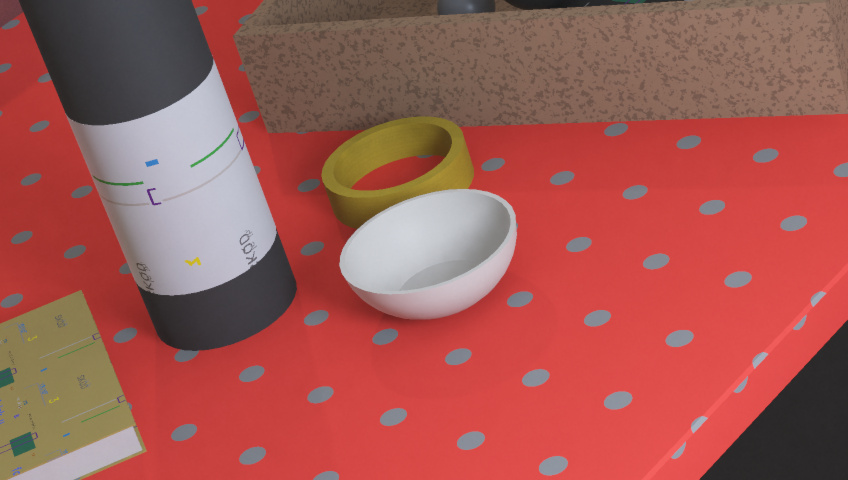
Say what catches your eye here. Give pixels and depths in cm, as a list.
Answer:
- bowl (431,253): 133.3 cm

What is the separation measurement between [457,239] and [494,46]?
0.15m

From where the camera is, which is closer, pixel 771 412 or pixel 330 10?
pixel 330 10

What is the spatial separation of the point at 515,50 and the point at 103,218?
297 millimetres

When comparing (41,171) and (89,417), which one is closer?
(89,417)

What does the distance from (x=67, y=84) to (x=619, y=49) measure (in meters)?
0.34

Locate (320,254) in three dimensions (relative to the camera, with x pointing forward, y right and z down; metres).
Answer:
(1.385, -0.062, 0.009)

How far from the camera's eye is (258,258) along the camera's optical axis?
4.321 ft

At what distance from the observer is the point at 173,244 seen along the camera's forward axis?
129.1 centimetres

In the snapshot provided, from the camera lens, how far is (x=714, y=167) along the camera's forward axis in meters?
1.34

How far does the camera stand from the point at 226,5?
1731 mm

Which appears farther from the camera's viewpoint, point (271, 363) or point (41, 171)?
point (41, 171)

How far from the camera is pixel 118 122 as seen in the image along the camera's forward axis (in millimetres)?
1251

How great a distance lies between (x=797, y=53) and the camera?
52.76 inches

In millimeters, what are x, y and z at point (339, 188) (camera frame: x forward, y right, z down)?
(1396, -51, -31)

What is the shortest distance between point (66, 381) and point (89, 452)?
69 millimetres

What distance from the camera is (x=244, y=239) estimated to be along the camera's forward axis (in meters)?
1.31

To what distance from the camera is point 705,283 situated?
1245 millimetres
